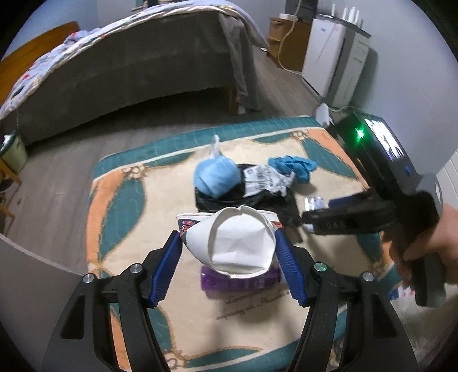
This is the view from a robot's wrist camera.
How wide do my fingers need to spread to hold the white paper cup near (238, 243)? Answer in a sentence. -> The estimated width of the white paper cup near (238, 243) is 2.2 inches.
